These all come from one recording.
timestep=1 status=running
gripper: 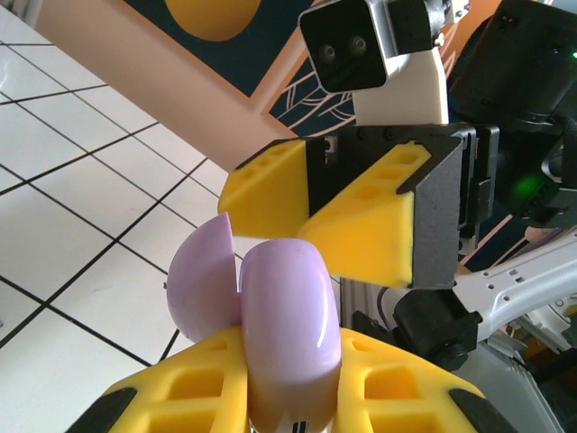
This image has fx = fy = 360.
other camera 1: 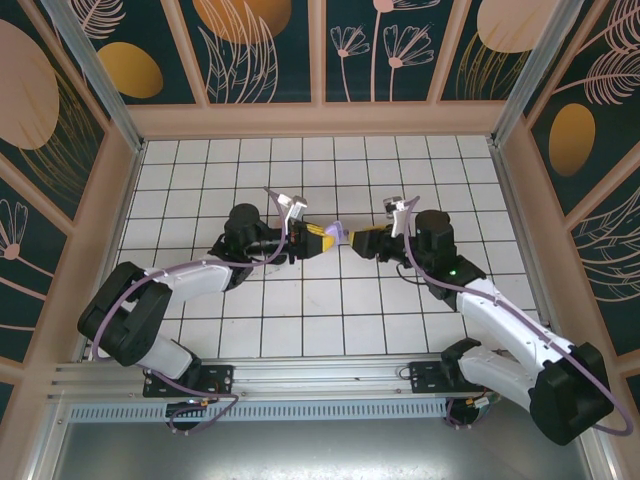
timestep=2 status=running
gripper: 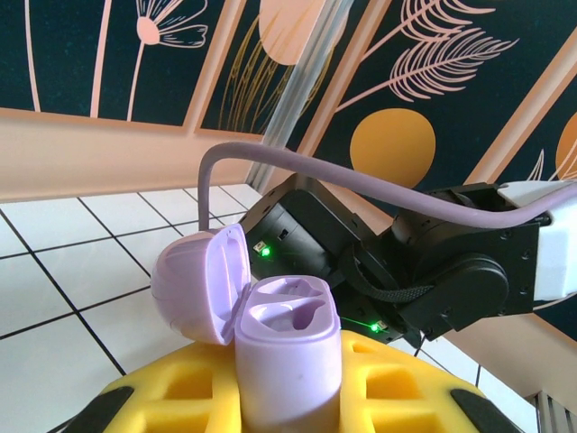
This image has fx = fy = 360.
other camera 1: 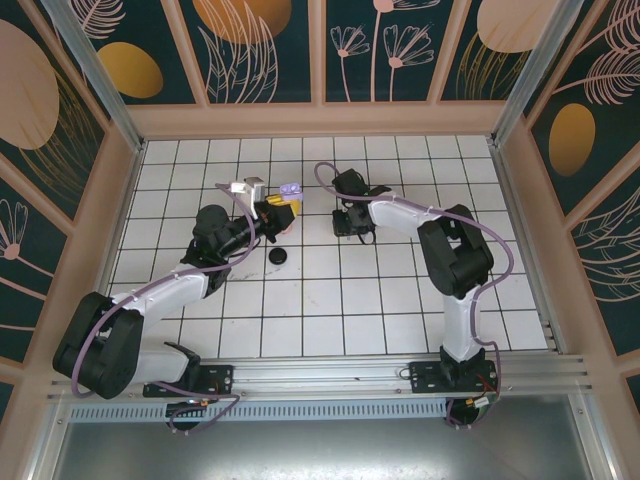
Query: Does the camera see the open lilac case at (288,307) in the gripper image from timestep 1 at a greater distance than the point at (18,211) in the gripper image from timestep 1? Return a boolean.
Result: False
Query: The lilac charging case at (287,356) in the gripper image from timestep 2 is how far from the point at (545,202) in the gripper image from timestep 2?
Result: 19.0 centimeters.
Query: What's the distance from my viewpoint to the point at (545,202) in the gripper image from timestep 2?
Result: 18.7 centimeters.
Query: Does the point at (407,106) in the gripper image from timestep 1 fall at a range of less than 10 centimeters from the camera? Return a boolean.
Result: False
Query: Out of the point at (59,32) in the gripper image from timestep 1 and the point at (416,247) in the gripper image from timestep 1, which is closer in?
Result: The point at (416,247) in the gripper image from timestep 1.
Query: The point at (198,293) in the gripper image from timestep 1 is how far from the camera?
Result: 8.3 centimeters.
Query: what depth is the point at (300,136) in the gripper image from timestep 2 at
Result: 84.2 centimeters.
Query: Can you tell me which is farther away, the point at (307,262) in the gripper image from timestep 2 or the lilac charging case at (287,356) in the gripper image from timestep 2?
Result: The point at (307,262) in the gripper image from timestep 2.
